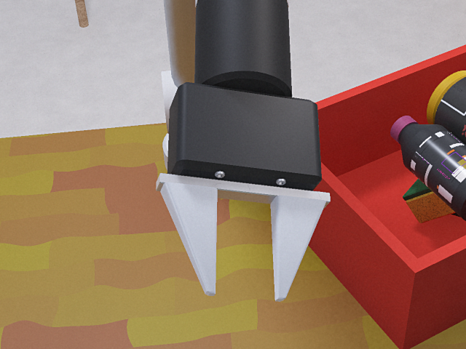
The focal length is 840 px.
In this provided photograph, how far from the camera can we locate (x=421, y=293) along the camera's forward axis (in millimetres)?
787

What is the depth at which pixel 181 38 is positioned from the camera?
35.85 inches

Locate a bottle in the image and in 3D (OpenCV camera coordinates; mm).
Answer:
(434, 160), at (205, -14, 856)

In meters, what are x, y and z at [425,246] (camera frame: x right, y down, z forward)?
(0.215, 0.080, 0.941)

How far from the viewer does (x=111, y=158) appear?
1079 mm

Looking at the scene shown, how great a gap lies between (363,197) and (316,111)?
1.777 ft

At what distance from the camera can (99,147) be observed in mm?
1096

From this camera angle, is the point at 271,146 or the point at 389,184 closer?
the point at 271,146

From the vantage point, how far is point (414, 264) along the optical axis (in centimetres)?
76.7

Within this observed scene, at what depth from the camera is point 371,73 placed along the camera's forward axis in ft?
7.538

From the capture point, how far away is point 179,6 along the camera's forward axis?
88.2 centimetres

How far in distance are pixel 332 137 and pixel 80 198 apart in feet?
1.028

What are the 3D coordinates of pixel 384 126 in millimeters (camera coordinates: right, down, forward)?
(184, -58, 1021)

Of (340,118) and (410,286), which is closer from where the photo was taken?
(410,286)

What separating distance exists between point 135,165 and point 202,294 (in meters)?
0.232

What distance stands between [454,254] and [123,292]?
355 millimetres

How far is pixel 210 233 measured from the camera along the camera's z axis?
0.436 metres
